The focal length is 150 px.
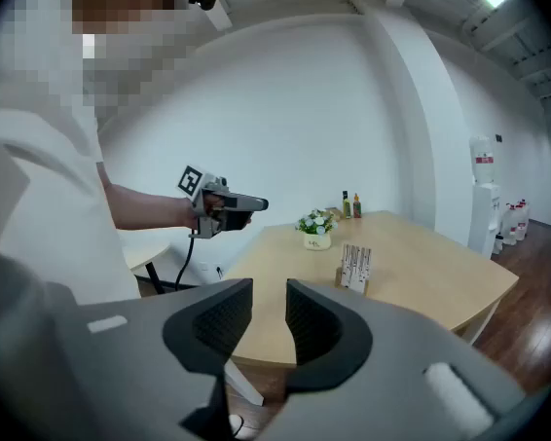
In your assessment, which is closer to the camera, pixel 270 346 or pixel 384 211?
pixel 270 346

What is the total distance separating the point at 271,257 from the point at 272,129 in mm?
902

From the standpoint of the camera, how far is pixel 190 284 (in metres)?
1.544

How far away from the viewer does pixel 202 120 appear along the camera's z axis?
1.026 m

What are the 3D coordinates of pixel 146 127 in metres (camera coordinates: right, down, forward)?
(-1.429, -1.017, 1.106)

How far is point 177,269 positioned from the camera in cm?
151.6

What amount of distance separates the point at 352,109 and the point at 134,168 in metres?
2.295

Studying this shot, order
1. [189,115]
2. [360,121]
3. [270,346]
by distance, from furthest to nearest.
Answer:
[189,115]
[360,121]
[270,346]

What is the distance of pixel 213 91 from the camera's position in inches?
37.19

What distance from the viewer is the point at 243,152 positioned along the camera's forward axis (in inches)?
41.48

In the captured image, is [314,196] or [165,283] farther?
[165,283]

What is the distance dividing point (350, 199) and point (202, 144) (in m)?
1.294

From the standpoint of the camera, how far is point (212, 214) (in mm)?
312

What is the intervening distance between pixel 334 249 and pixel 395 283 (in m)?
0.299

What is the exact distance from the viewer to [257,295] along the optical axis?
43.0 cm

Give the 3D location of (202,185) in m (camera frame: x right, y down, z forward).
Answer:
(-0.148, -0.070, 0.275)

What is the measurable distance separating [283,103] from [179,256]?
71.06 inches

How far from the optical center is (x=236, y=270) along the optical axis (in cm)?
59.3

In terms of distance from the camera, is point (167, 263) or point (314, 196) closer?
point (314, 196)

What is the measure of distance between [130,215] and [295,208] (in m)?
0.987

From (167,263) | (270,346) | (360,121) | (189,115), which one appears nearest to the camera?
(270,346)

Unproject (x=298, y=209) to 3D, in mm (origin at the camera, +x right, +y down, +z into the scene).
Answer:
(173, -80, 1104)

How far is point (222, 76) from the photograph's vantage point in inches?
35.39
